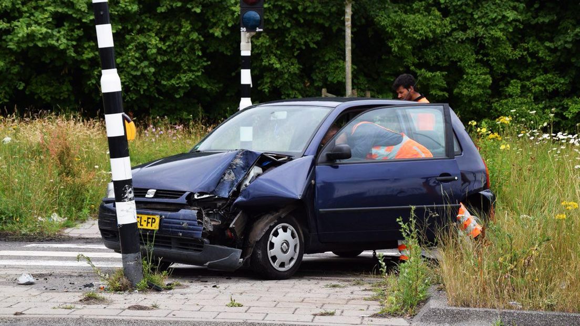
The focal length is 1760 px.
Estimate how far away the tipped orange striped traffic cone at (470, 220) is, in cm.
1589.1
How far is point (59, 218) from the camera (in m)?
23.375
